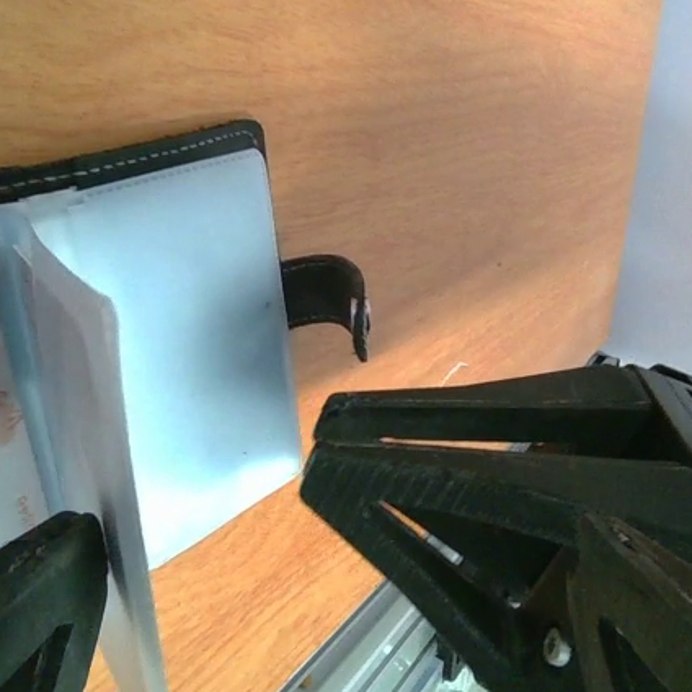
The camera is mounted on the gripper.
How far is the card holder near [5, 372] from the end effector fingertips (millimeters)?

67 mm

